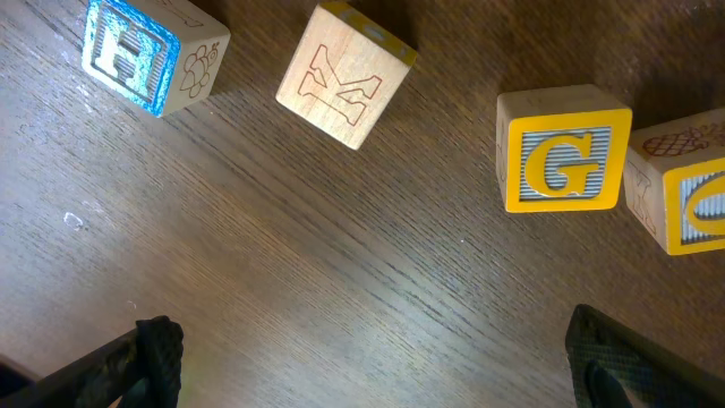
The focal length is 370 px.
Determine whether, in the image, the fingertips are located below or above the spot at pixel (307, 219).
below
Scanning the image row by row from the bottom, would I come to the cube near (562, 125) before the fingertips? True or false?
false
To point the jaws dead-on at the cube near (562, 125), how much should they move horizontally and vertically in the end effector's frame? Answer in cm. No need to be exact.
right by 6, up by 5
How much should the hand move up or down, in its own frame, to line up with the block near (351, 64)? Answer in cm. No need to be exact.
up by 6
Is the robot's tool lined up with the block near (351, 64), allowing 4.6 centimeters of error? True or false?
false
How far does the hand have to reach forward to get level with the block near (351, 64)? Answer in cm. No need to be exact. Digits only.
4
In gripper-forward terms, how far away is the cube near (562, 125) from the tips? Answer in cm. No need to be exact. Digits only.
3
